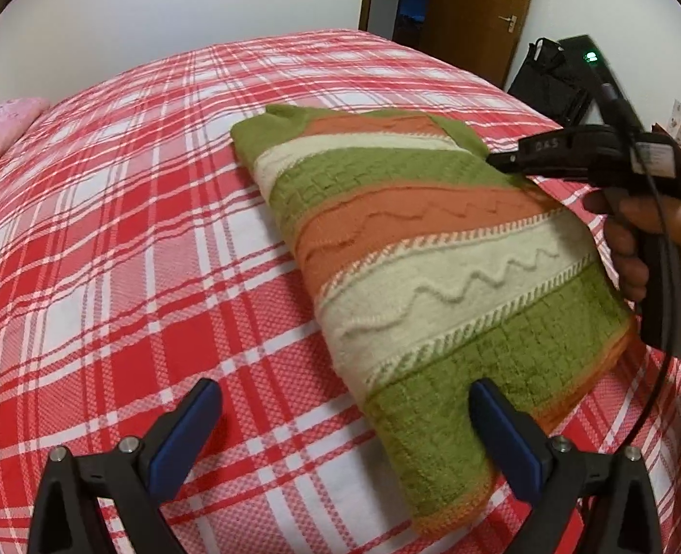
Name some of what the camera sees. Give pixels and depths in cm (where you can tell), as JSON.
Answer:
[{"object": "wooden door", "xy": [477, 8]}, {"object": "folded knit sweater", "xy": [428, 266], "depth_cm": 11.1}, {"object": "black bag", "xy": [550, 81], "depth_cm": 121.8}, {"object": "red plaid bedspread", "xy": [109, 255], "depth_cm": 16.9}]

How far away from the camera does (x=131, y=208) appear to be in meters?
0.199

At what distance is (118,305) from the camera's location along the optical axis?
0.146 m

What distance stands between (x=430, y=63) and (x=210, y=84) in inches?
21.32

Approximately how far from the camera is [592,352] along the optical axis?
108mm

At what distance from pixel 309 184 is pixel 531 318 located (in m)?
0.125

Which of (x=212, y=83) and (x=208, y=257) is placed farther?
(x=212, y=83)

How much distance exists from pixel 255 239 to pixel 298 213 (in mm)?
55

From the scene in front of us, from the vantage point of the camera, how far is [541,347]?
0.350 feet

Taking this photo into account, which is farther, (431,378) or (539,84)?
(539,84)

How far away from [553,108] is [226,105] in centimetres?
195.2

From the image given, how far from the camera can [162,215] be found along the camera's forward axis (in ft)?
0.636

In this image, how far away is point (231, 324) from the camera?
0.146 m

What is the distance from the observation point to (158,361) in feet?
0.424

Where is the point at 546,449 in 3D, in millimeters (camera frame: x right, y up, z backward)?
(58, -48, -58)

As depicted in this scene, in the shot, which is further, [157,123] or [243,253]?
[157,123]

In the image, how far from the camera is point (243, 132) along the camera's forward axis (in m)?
0.222

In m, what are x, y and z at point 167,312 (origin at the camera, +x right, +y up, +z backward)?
(-0.099, -0.019, -0.147)
